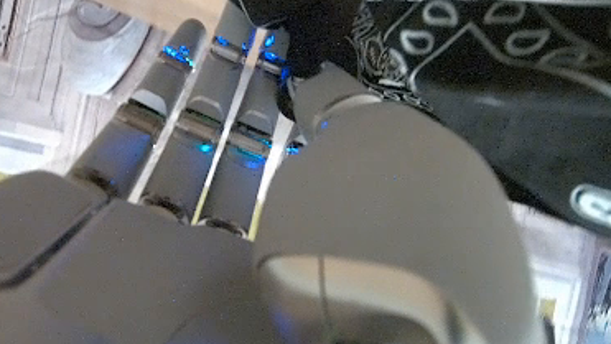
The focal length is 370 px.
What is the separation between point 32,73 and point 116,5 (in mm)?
134

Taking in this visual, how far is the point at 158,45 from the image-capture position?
431 mm

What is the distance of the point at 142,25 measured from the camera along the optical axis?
0.422 metres

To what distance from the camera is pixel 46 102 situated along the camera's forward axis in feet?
1.319

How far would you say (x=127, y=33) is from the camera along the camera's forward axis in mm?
418

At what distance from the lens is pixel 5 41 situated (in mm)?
375

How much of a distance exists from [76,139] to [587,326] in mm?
913

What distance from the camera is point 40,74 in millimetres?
394

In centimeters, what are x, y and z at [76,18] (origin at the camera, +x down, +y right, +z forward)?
(-16.9, -27.4, 39.7)

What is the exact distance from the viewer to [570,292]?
728mm

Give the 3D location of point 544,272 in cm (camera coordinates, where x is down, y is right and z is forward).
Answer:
(15.3, 39.7, 68.8)

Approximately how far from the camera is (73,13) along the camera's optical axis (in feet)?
1.295

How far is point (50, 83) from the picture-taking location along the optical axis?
15.72 inches

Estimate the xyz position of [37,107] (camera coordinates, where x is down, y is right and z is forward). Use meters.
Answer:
(-0.071, -0.322, 0.400)
